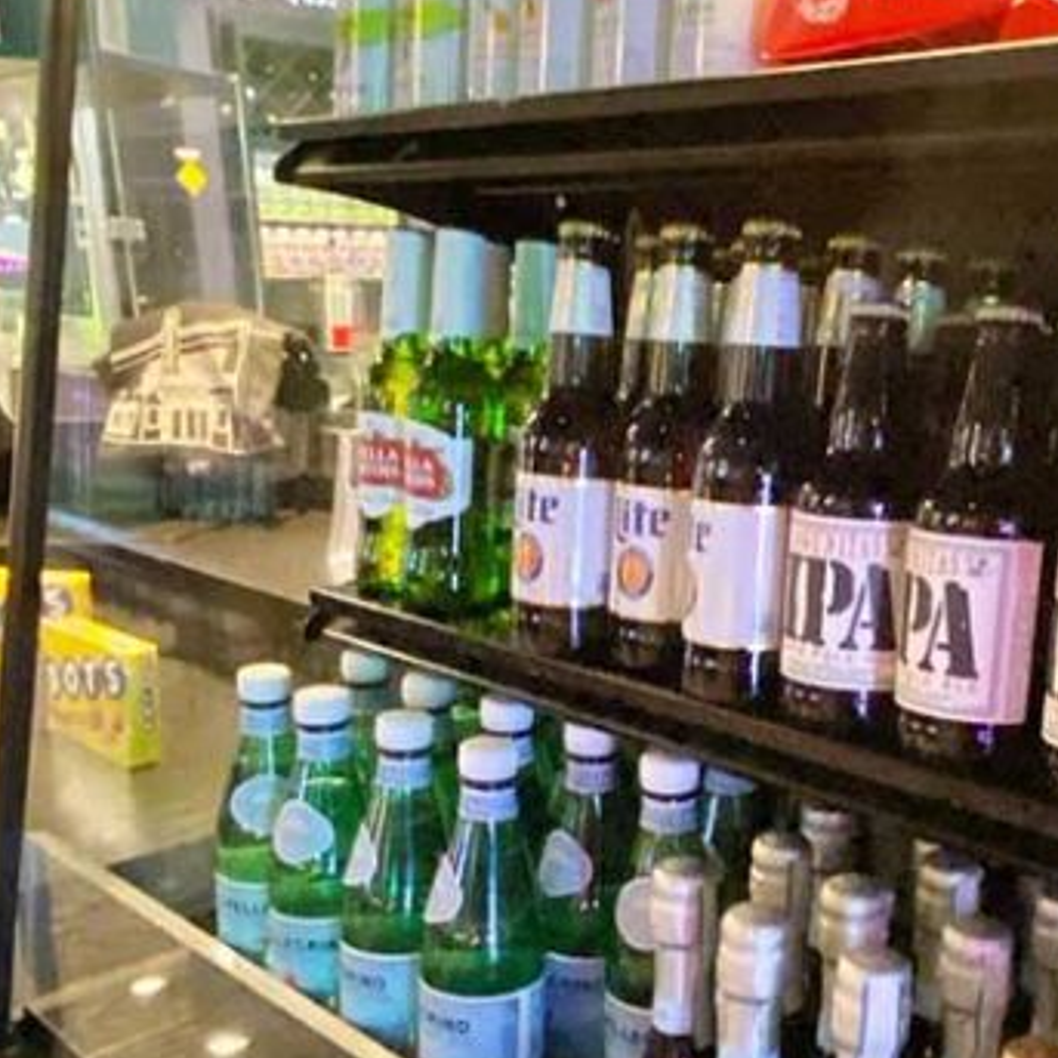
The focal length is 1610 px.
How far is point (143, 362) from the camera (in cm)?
127.9
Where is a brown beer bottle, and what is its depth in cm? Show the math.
Position in the image: (751, 476)
Opposite edges: (726, 698), (775, 223)
Span in the image = sqrt((775 - 726)**2 + (698 - 223)**2) = 478 px
Actual span ~ 21.1 cm
Depth = focal length * actual span / span in the image = 1610 * 21.1 / 478 = 71.1 cm
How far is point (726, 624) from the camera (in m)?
0.70
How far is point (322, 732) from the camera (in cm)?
94.0
